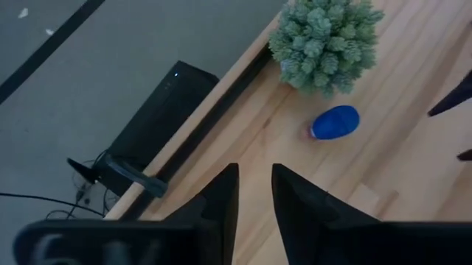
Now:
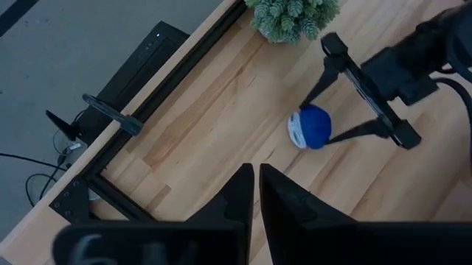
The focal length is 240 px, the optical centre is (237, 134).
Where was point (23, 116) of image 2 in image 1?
[45, 153]
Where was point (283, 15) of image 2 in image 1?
[316, 70]
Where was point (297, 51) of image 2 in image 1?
[326, 98]
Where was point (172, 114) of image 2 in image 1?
[198, 170]
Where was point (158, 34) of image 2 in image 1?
[176, 74]
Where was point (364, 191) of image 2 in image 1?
hidden
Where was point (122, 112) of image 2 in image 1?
[145, 172]
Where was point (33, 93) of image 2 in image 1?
[55, 129]
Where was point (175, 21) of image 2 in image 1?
[191, 55]
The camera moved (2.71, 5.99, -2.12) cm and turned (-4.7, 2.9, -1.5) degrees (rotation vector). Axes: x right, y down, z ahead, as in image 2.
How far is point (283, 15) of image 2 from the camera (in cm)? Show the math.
Same point in image 1: (316, 70)
Lens distortion: small
With the camera's turn undone = (316, 70) rotated by (4.7, -2.9, 1.5) degrees = (306, 52)
Shift in y = 52 - 15 = 37 px
Pixels from centre = 52 - 134 = -82 px
Depth = (focal length × move down - pixels from centre × move ahead) / shift = (240 × 5.99 - (-82) × (-2.12)) / 37 = (1437.6 - 173.84) / 37 = 1263.76 / 37 = 34.2 cm
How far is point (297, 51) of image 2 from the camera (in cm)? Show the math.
Same point in image 1: (326, 98)
Lens distortion: small
With the camera's turn undone = (326, 98) rotated by (4.7, -2.9, 1.5) degrees = (315, 81)
Shift in y = 81 - 51 = 30 px
Pixels from centre = 81 - 134 = -53 px
Depth = (focal length × move down - pixels from centre × move ahead) / shift = (240 × 5.99 - (-53) × (-2.12)) / 30 = (1437.6 - 112.36) / 30 = 1325.24 / 30 = 44.2 cm
